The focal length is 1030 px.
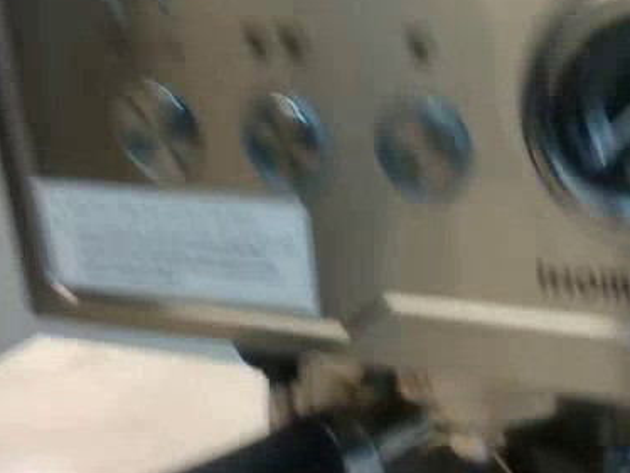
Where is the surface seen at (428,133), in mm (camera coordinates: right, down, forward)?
(23, -20, 204)

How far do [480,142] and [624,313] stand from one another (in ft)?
0.14

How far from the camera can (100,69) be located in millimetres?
232

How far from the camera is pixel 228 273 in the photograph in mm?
237

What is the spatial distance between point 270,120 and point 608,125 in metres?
0.07

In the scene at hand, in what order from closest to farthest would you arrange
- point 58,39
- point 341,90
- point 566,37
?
1. point 566,37
2. point 341,90
3. point 58,39

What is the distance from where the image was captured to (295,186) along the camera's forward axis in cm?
22.1

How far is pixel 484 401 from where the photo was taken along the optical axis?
0.837 feet

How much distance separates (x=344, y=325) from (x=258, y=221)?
3.0cm

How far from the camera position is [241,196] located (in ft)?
0.75

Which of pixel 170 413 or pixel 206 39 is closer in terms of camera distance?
pixel 206 39

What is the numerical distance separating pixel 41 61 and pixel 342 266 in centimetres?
8.2

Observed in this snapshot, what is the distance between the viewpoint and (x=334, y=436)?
25.6cm

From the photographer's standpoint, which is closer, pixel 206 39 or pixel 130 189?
pixel 206 39

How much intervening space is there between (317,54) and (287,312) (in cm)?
5.9

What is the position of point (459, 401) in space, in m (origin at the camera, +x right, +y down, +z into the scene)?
(0.036, 0.042, 0.256)

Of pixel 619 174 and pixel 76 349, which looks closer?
pixel 619 174

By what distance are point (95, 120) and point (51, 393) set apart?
516 mm

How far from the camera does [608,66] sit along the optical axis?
18.7 cm

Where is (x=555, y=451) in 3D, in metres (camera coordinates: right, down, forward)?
(0.072, 0.065, 0.304)

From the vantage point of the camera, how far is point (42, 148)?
24.7 cm

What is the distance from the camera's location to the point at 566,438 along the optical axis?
30.7cm

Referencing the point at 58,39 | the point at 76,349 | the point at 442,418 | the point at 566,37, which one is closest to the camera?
the point at 566,37
